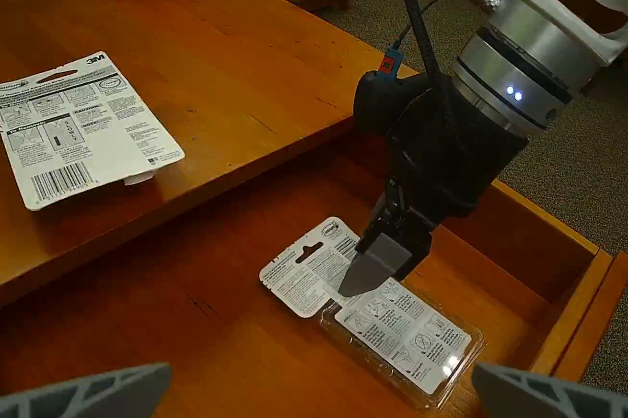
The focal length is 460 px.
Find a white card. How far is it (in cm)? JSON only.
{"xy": [77, 129], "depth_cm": 30.2}
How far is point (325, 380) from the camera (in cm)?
35.4
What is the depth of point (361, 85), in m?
0.314
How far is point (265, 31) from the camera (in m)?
0.509
